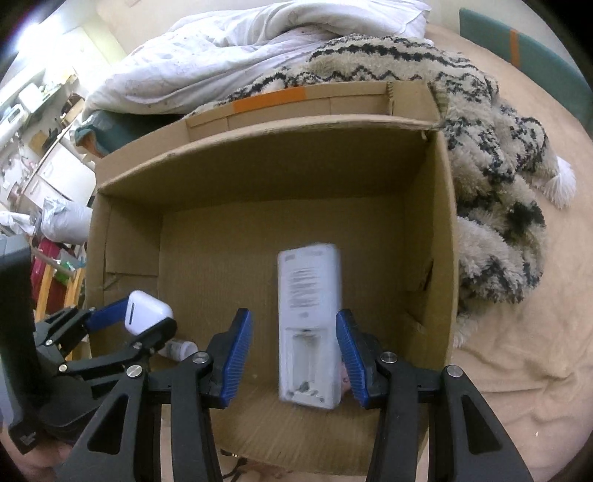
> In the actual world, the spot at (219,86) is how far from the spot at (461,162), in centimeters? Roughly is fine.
46cm
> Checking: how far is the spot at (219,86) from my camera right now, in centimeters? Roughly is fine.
36cm
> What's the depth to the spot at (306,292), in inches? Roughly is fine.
7in
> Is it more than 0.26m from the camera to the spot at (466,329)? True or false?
False
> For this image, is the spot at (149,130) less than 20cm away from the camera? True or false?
False
